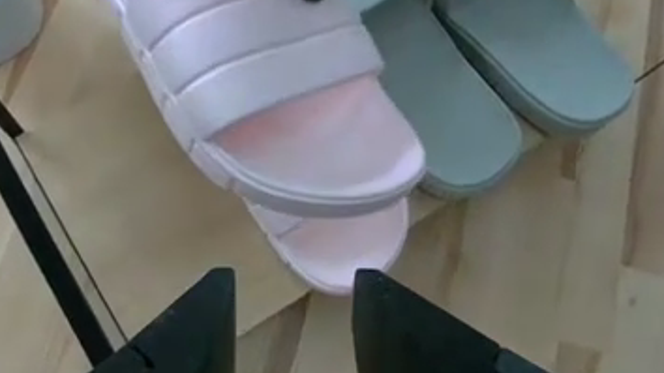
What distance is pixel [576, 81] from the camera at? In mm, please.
~449 mm
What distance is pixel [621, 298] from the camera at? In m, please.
~0.490 m
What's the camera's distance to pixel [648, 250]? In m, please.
~0.505 m
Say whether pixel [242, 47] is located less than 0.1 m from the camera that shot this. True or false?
false
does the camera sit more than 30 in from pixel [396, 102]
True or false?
false
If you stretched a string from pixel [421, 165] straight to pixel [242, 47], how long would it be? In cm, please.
~9.1 cm
